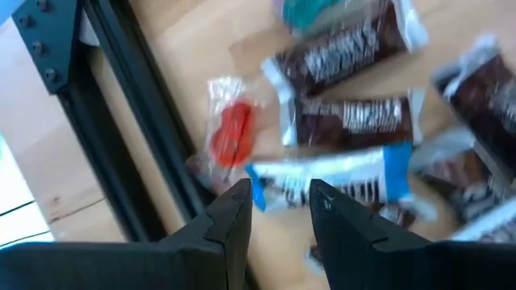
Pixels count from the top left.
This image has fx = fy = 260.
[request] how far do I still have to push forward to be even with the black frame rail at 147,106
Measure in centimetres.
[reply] 7.2 centimetres
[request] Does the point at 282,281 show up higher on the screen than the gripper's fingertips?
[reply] no
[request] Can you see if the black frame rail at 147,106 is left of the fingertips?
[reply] yes
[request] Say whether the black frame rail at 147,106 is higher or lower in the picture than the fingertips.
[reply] higher
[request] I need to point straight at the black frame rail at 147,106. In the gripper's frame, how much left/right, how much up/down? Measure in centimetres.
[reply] 8.4 centimetres left and 2.2 centimetres up
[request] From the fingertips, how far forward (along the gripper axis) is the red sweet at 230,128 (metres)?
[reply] 0.062 metres
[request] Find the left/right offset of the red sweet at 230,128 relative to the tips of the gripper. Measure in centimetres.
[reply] 2.9 centimetres left
